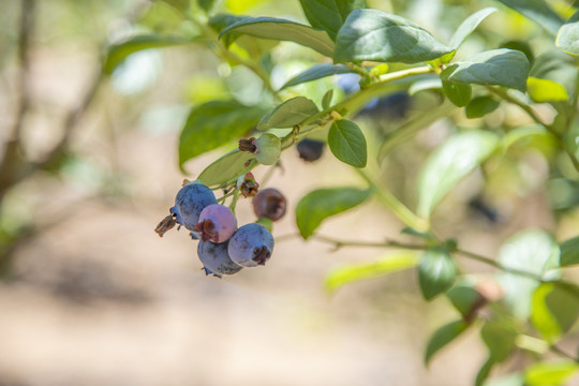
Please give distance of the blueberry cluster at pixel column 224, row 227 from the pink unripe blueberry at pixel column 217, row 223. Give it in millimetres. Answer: The distance is about 4 millimetres.
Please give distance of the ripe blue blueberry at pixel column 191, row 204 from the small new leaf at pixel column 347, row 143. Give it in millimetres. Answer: The distance is about 54 millimetres.
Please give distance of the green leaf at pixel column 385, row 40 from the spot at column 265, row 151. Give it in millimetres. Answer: The distance is about 50 millimetres.
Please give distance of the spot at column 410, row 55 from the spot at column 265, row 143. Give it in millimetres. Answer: The distance is about 51 millimetres.
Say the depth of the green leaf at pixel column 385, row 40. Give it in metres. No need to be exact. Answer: I'd estimate 0.25 metres.
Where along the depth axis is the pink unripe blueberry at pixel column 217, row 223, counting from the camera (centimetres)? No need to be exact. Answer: Somewhere near 28 centimetres.
